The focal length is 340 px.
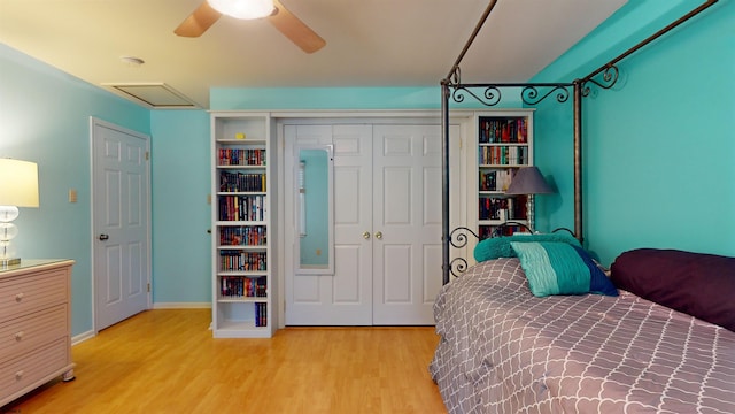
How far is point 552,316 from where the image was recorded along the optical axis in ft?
4.60

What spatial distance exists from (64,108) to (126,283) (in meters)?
1.79

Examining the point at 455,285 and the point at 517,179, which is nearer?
the point at 455,285

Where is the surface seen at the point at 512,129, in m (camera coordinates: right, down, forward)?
(1.31, -0.70, 3.10)

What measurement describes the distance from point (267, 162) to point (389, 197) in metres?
1.19

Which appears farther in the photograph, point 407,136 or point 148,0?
point 407,136

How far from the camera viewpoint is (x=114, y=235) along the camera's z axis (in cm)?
346

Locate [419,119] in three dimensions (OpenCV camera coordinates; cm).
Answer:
(51, -85, 332)

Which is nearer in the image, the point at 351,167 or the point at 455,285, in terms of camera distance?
the point at 455,285

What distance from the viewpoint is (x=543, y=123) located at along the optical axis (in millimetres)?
2926

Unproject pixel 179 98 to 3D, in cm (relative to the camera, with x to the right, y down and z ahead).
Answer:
(-193, -112, 353)

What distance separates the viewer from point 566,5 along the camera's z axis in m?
1.95

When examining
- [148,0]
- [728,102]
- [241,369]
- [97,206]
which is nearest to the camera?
[728,102]

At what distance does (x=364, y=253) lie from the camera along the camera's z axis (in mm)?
3355

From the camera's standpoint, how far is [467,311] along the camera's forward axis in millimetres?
1737

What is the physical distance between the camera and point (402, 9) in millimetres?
1990

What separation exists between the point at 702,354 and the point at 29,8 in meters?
3.46

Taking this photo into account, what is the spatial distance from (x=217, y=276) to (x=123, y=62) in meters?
1.90

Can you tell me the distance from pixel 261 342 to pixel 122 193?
2.16 metres

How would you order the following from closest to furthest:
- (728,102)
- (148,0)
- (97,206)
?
(728,102) < (148,0) < (97,206)

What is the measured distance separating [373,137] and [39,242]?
2868 mm

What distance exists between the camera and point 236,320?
3346 mm

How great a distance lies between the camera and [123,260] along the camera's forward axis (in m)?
3.58
